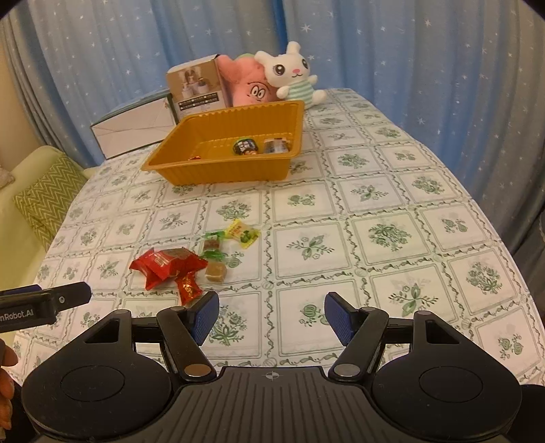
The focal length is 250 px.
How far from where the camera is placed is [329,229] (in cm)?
30.9

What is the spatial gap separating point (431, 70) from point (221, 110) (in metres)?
0.685

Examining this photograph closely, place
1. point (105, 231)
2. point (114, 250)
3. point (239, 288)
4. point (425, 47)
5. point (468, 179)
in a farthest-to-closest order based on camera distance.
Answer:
point (468, 179) > point (425, 47) > point (105, 231) > point (114, 250) > point (239, 288)

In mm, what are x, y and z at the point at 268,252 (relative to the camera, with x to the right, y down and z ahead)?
(-5, 20, 302)

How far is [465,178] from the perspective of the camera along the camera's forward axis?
880 mm

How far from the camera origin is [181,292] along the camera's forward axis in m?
0.265

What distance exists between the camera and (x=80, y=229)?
16.33 inches

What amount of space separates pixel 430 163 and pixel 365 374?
1.414 ft

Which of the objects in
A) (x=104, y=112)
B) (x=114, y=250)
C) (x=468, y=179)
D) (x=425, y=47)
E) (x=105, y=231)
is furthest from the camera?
(x=104, y=112)

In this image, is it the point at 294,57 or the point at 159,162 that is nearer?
the point at 159,162

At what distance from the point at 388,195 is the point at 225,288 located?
9.92 inches

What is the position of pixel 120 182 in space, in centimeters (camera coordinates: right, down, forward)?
(-34.4, -12.0, 49.7)

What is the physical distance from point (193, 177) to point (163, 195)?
0.073m

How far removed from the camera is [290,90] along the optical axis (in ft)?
1.762

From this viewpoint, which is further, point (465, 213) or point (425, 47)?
point (425, 47)

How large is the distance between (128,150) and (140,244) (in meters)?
0.429

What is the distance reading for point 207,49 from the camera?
0.698m

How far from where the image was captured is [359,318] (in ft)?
0.297

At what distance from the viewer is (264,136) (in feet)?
1.643

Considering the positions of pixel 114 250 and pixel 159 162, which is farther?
pixel 159 162

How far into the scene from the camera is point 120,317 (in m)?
0.076

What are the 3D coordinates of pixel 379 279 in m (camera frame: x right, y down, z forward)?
(0.113, 0.047, 0.248)

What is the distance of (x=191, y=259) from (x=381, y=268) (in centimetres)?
21.6
